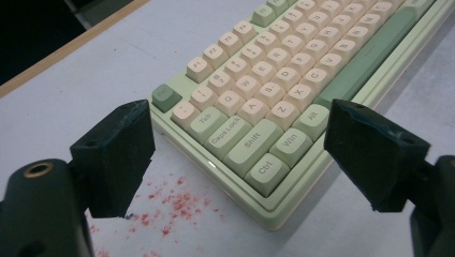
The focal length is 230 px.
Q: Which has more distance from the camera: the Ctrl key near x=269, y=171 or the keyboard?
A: keyboard
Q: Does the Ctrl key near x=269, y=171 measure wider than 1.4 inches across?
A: no
